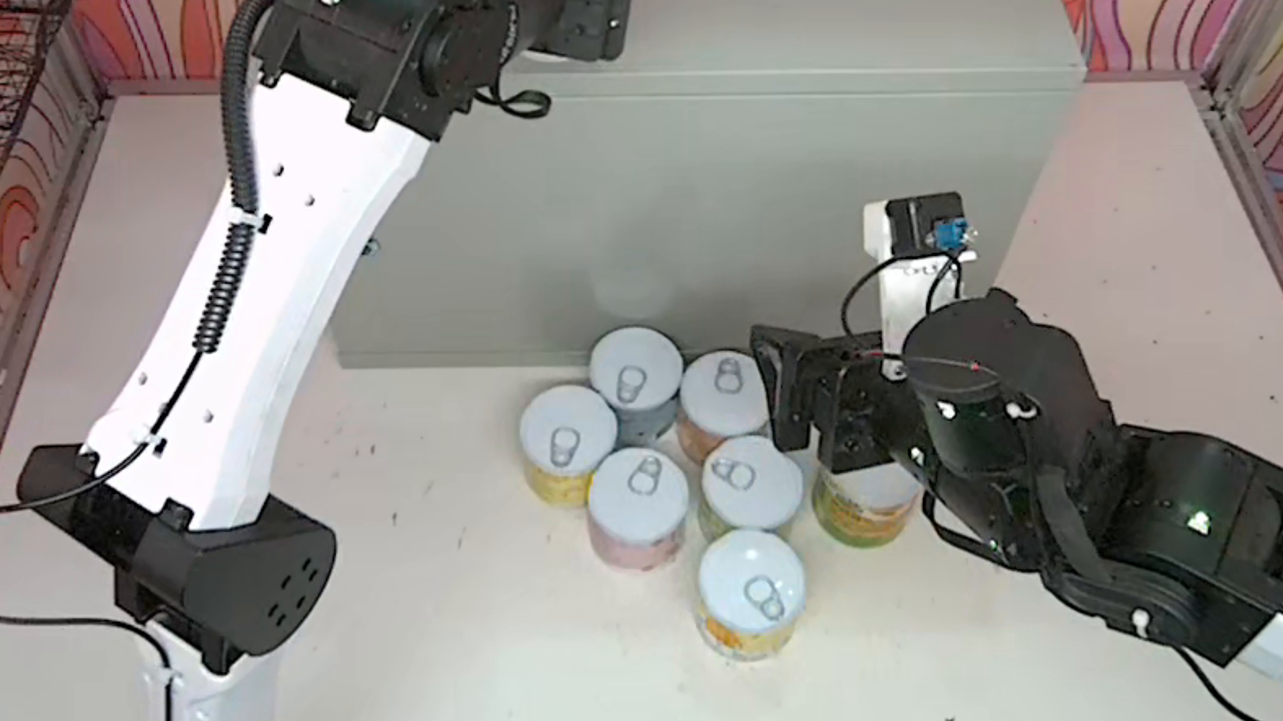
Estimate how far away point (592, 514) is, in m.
0.88
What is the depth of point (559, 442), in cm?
91.3
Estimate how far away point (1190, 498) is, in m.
0.49
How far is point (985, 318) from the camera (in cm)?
52.1
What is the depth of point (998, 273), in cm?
94.1
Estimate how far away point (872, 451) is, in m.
0.63
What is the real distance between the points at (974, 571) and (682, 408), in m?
0.25
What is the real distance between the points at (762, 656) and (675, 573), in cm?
8.7
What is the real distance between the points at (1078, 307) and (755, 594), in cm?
43.6
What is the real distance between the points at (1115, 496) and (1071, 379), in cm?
7.8
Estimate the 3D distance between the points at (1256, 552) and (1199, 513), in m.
0.03
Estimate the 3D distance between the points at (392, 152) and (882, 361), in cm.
27.6
